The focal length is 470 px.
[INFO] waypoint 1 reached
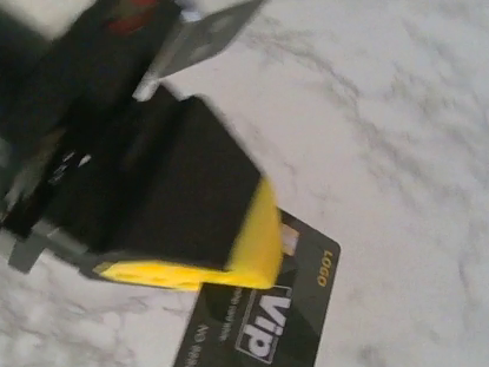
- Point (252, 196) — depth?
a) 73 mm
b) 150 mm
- b)
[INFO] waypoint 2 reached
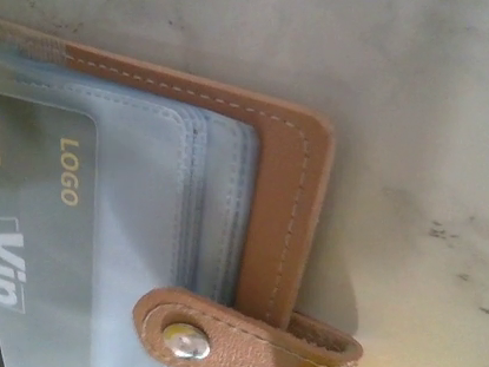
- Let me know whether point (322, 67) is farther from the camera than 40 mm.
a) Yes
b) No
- a)
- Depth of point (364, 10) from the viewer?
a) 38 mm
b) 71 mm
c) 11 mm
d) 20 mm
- b)
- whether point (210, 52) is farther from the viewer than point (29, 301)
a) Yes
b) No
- b)
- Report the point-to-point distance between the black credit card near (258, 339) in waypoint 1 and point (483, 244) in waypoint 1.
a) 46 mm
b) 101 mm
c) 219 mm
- c)
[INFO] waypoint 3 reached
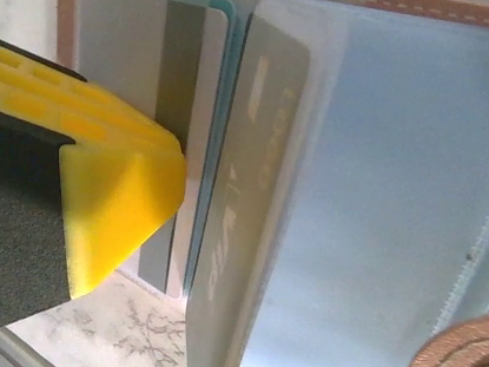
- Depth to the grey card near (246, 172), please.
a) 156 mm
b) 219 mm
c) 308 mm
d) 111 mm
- d)
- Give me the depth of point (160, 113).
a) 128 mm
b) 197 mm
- a)
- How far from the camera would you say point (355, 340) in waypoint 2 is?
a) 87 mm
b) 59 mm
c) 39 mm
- a)
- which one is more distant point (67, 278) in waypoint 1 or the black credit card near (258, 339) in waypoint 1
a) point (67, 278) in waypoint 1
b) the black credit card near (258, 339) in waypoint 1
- a)
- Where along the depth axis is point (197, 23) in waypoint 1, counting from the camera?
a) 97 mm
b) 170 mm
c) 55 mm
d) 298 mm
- b)
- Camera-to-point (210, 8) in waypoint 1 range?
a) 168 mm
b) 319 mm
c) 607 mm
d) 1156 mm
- a)
